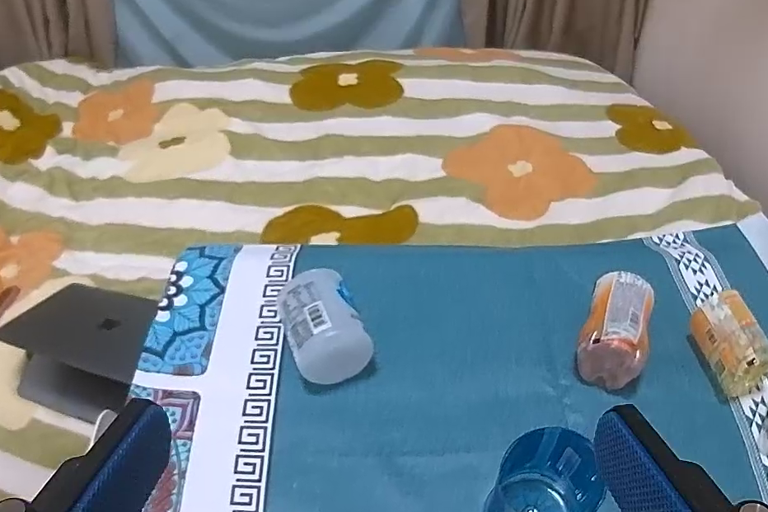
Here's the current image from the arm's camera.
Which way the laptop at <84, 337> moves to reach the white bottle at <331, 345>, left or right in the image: right.
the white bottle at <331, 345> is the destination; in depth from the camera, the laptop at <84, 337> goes closer
